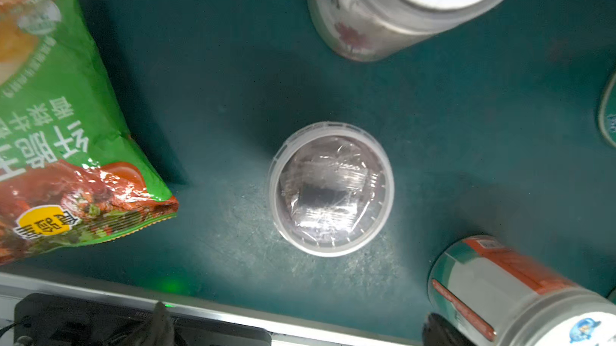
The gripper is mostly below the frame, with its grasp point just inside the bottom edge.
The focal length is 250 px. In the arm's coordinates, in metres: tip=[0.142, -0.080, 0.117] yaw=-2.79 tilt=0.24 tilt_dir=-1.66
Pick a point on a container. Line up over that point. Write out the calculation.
Container: pixel (558, 336)
Going straight down, the gripper lands at: (284, 214)
Gap right in the picture: about 0.150 m
Gap up in the picture: about -0.043 m
Picture right, in the arm's axes = (cos(yaw), sin(yaw)) = (cos(-2.79), sin(-2.79)) = (-0.939, -0.344)
Picture up, in the arm's axes = (-sin(yaw), cos(yaw)) = (0.344, -0.939)
Move = gap right * picture right + gap up * picture up = 0.150 * (-0.939, -0.344) + (-0.043) * (0.344, -0.939) = (-0.156, -0.011) m
Target = tip + move = (0.142, -0.080) + (-0.156, -0.011) = (-0.014, -0.091) m
Distance to move = sqrt((-0.156)^2 + (-0.011)^2) = 0.156 m
Lined up before the move (within 0.02 m)? 0.156 >= 0.02, so no
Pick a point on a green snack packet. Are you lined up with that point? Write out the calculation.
Green snack packet: pixel (50, 179)
Going straight down, the gripper lands at: (284, 214)
Gap right in the picture: about -0.133 m
Gap up in the picture: about 0.041 m
Picture right, in the arm's axes = (cos(yaw), sin(yaw)) = (cos(-2.79), sin(-2.79)) = (-0.939, -0.344)
Picture up, in the arm's axes = (-sin(yaw), cos(yaw)) = (0.344, -0.939)
Move = gap right * picture right + gap up * picture up = -0.133 * (-0.939, -0.344) + 0.041 * (0.344, -0.939) = (0.139, 0.007) m
Target = tip + move = (0.142, -0.080) + (0.139, 0.007) = (0.281, -0.073) m
Distance to move = sqrt(0.139^2 + 0.007^2) = 0.139 m
Lined up (within 0.02 m)? 0.139 >= 0.02, so no
